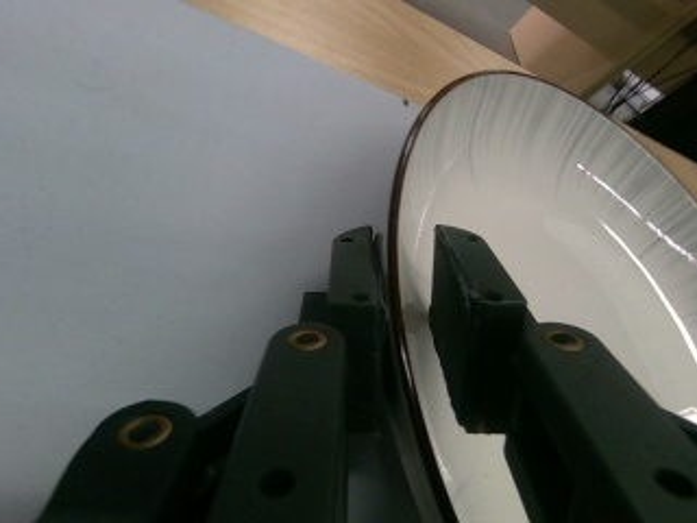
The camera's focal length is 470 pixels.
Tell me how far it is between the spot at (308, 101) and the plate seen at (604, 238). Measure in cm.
12.3 cm.

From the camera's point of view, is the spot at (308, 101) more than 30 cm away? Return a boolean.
False

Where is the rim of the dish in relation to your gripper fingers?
Between the two fingers

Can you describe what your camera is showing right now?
A dark gripper is holding the rim of a pale, glossy dish with a brown edge, above a light grey surface with a wooden edge behind it.

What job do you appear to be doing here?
Gripping and handling a dish

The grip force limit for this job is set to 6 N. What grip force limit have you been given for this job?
The grip force limit is 6 N.

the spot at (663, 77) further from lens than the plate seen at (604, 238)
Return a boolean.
True

